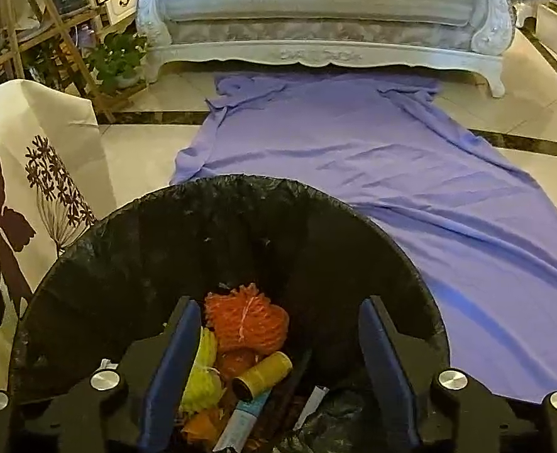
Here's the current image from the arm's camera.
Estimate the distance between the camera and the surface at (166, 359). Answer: ~8.6 cm.
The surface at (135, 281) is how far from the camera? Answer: ~30.0 cm.
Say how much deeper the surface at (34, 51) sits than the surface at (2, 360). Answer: ~97.6 cm.
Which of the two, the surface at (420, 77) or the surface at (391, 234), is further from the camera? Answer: The surface at (420, 77).
